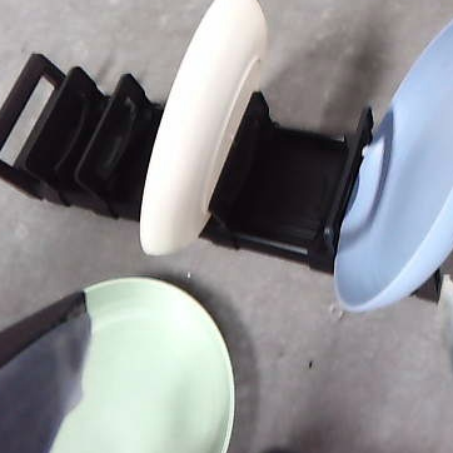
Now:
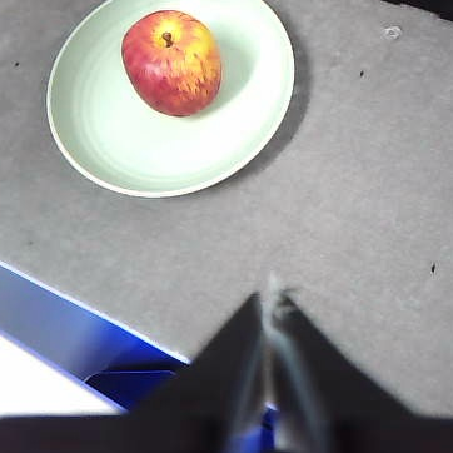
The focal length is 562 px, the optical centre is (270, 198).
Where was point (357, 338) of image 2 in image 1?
out of view
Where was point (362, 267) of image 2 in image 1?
out of view
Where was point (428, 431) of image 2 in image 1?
on the gripper
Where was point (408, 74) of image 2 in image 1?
[359, 362]
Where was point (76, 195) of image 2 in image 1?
out of view
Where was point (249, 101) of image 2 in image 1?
[197, 413]
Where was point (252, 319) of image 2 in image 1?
on the gripper
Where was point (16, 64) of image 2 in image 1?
out of view
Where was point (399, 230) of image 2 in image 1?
out of view
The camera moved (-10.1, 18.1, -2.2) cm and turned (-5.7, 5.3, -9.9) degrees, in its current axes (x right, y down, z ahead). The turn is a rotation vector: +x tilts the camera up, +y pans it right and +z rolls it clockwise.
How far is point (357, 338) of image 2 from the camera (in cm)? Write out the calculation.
In image 1: out of view, so can't triangulate
Estimated depth: about 37.9 cm
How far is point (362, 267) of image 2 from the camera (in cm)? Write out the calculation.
In image 1: out of view, so can't triangulate
Estimated depth: about 39.6 cm
